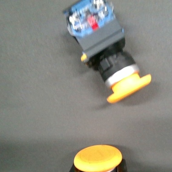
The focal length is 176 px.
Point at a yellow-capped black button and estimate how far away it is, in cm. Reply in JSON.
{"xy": [97, 159], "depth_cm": 14.2}
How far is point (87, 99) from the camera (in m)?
0.161
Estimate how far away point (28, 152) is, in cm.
16.9
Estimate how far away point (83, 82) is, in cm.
16.0
